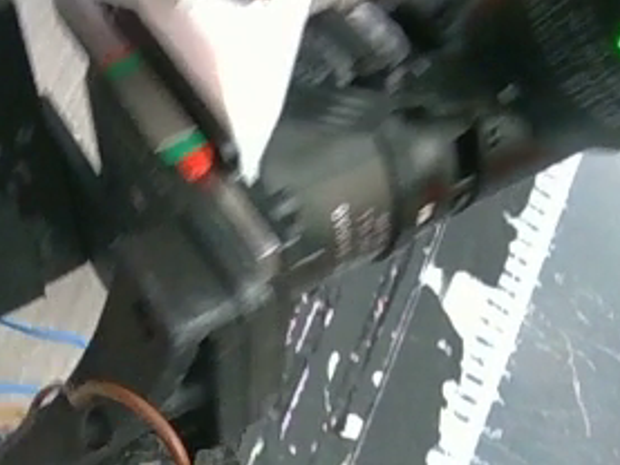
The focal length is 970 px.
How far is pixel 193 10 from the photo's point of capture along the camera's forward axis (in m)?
0.151

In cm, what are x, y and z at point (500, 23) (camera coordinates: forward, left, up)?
(19.6, -3.5, 3.9)

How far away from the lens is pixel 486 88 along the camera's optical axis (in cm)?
21.0

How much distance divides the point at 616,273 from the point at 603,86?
1.453 ft

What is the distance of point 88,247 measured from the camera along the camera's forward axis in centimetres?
25.6

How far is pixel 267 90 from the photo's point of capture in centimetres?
16.6

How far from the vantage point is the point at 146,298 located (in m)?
0.158

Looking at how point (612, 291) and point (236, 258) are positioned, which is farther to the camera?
point (612, 291)

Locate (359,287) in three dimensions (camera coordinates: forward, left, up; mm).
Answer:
(522, -25, -30)

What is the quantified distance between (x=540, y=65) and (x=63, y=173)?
113mm

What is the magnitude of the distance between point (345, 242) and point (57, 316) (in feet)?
0.903

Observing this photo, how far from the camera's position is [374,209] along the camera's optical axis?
20.8cm

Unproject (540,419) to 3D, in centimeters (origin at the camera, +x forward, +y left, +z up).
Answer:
(55.7, -12.8, -10.6)

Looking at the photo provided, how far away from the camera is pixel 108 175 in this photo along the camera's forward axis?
0.200m

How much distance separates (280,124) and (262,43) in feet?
0.136

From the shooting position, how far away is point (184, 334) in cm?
15.5

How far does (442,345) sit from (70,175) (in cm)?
33.9

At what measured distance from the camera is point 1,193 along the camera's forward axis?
0.734 ft

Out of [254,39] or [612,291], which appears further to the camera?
[612,291]

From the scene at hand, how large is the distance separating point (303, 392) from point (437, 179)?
300 mm
